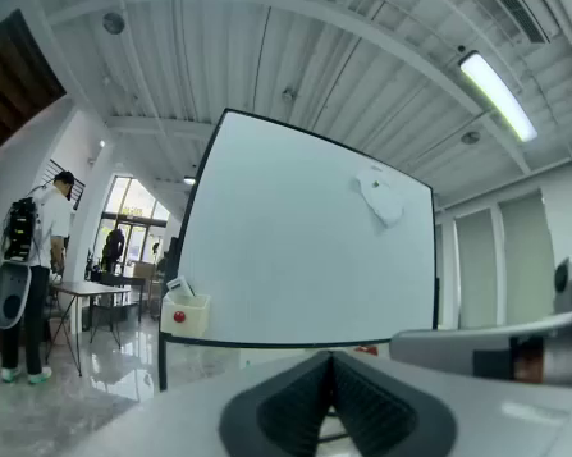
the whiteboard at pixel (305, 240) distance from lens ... 627 mm
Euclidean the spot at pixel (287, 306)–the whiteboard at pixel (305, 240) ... 221 mm
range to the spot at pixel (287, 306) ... 558 mm
